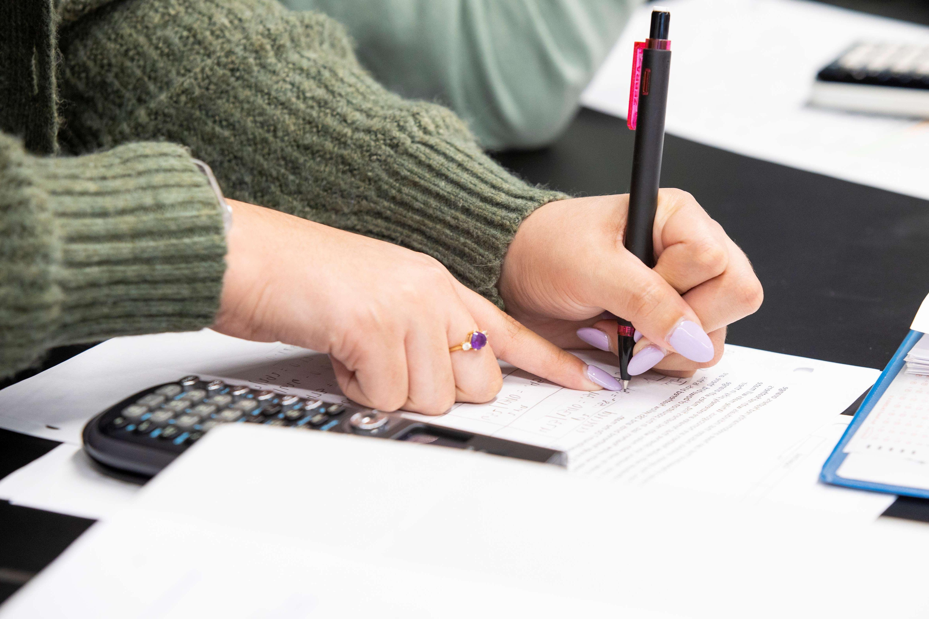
How far away does the ribbed sweater cuff at column 132, row 241 sit from the point where this was shot? Give it in cm.
Answer:
About 40.9 centimeters.
Between the ribbed sweater cuff at column 132, row 241 and the pink pen clip at column 634, row 83, how far is it? Give it in cm.
Answer:
About 19.7 centimeters.
How far is the black electronic device at column 225, row 402 located from the black pen at column 645, row 157? Give it in cm.
Answer:
About 18.4 centimeters.
Work out how far the black electronic device at column 225, row 402 is from the camera's viewpoint. Give it in cm.
Answer:
About 42.8 centimeters.
Is the distance from the camera to the spot at column 464, row 238 greater than the distance to the pink pen clip at column 634, row 83? Write 1 for yes and 0 for no.
Answer:
1
Check which of the spot at column 301, row 369 and the spot at column 64, row 281 is farther from the camera.
Answer:
The spot at column 301, row 369.
